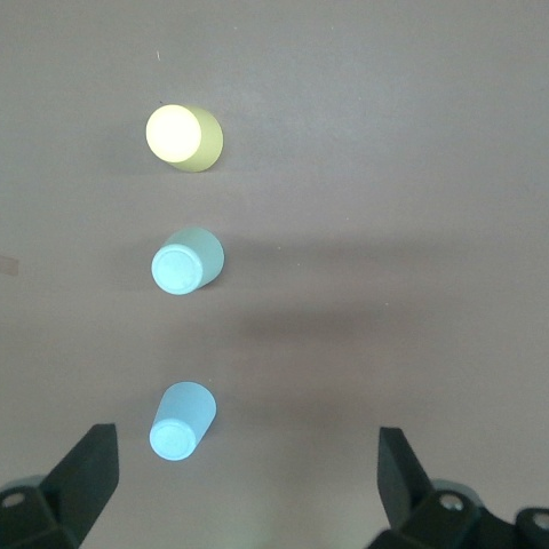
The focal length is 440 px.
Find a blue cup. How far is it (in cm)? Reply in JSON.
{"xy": [185, 412], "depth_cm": 53.7}
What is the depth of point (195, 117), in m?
0.443
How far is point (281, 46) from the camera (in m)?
0.500
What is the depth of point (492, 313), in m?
0.562
